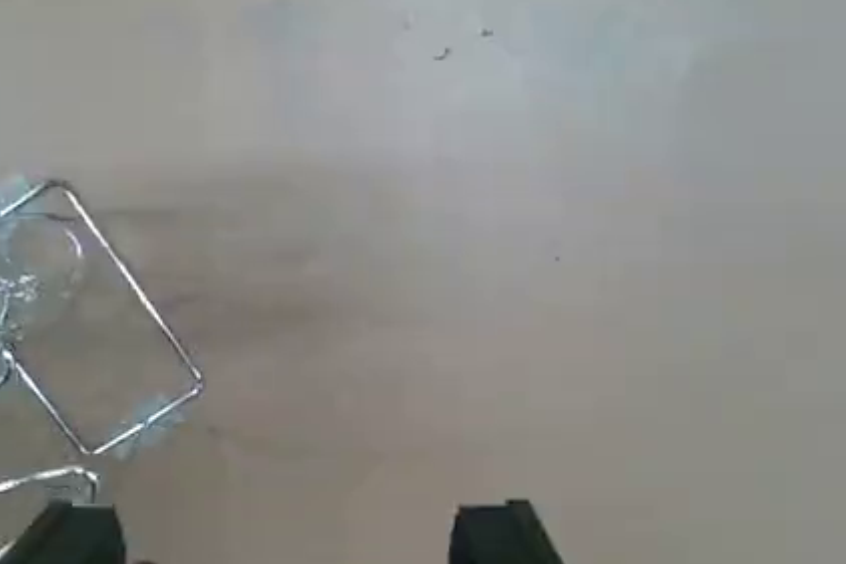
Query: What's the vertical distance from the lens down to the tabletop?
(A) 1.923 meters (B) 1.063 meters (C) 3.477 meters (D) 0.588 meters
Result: (D) 0.588 meters
